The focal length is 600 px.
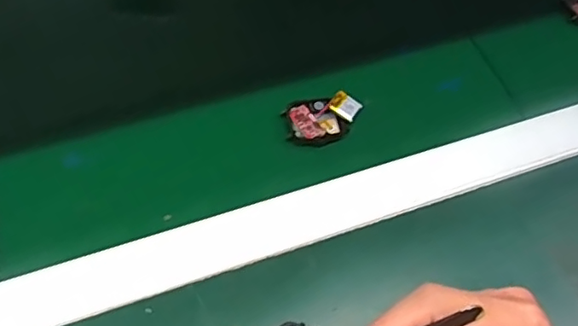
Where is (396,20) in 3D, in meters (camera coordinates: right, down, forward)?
(0.130, -0.173, 0.723)

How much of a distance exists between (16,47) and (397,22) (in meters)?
0.551

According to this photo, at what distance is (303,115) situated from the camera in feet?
1.501

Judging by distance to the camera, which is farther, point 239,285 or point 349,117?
point 349,117

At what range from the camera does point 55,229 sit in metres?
0.414

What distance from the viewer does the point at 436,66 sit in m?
0.509

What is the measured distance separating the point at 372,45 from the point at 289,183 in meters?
0.397

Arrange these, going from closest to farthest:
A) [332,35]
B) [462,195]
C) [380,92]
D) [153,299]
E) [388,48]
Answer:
[153,299] < [462,195] < [380,92] < [388,48] < [332,35]

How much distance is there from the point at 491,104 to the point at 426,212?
124mm

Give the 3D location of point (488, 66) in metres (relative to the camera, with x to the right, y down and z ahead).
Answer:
(0.170, -0.081, 0.507)

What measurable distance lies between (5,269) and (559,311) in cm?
36.9

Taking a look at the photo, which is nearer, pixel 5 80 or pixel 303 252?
pixel 303 252

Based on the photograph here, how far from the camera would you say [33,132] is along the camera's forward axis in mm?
934

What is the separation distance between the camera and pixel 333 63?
2.856 feet

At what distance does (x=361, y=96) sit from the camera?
48.2cm

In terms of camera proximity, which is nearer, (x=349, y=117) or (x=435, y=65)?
(x=349, y=117)

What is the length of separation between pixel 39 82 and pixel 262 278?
25.78 inches

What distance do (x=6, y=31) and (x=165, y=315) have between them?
0.651 m

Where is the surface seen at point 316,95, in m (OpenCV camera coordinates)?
(0.022, -0.054, 0.475)

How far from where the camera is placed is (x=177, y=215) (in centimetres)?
42.0

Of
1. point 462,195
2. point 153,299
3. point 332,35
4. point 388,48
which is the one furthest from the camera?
point 332,35

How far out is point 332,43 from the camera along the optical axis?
85.4 centimetres

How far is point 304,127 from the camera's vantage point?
452 mm
